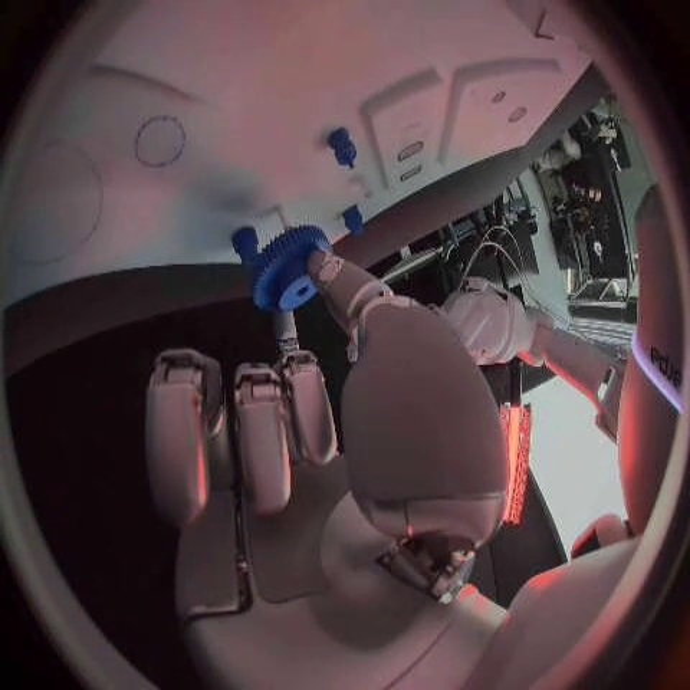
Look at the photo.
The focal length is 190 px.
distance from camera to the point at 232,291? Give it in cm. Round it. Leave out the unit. 27
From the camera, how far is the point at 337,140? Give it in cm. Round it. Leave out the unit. 10
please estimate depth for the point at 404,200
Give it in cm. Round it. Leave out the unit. 24
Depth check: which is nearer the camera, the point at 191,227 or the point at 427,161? point at 191,227
